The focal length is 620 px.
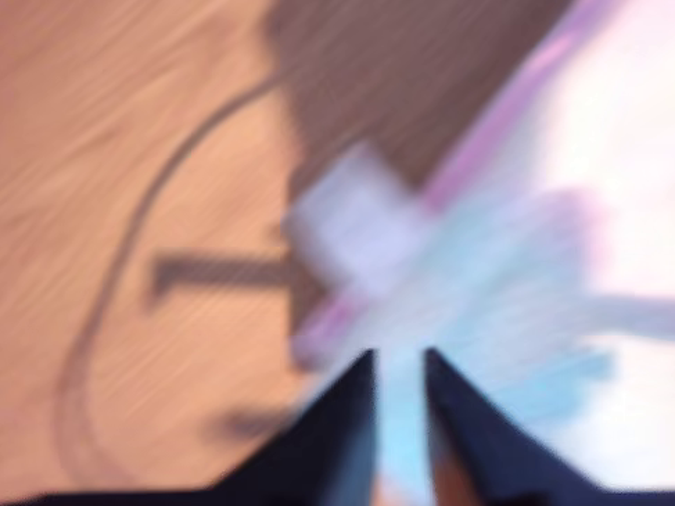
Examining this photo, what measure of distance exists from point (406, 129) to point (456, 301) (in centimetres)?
5.5

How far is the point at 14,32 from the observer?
0.743ft

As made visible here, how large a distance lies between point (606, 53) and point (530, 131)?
0.097 ft

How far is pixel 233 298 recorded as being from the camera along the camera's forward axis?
21.0cm

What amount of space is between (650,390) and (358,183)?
0.345ft

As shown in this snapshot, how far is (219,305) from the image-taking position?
0.695 ft

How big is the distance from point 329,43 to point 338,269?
71 mm

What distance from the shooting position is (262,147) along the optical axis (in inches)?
8.02

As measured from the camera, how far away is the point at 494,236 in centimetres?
18.5

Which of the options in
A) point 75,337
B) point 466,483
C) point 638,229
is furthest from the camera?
point 75,337

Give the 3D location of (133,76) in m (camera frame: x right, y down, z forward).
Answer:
(-0.068, -0.059, 0.215)

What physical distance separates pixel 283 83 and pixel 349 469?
0.443 ft

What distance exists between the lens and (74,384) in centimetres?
22.9

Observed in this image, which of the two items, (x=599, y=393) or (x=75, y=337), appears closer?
(x=599, y=393)

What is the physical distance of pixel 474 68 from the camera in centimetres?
18.3

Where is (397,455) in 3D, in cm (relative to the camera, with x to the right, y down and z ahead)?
(1.8, 5.9, 18.5)

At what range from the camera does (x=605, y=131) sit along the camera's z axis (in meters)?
0.17

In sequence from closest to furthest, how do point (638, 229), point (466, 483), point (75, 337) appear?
point (466, 483), point (638, 229), point (75, 337)

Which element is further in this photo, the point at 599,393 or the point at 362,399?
the point at 599,393

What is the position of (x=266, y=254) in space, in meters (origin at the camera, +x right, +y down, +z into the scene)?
(-0.023, 0.000, 0.206)

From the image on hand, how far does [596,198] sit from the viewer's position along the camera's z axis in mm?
176

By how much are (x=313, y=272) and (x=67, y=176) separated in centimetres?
9.5

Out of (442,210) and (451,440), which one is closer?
(451,440)
